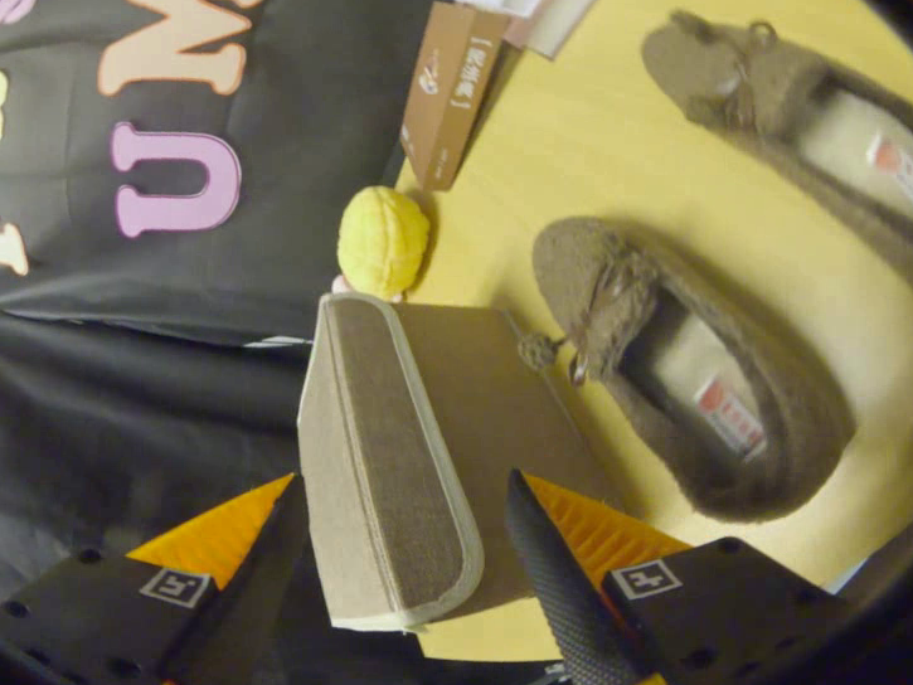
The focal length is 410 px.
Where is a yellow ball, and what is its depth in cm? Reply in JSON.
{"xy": [382, 241], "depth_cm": 52.9}
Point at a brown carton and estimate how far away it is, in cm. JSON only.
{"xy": [451, 92], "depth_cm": 40.2}
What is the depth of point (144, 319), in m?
1.051
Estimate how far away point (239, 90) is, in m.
0.682
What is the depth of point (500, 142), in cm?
42.0
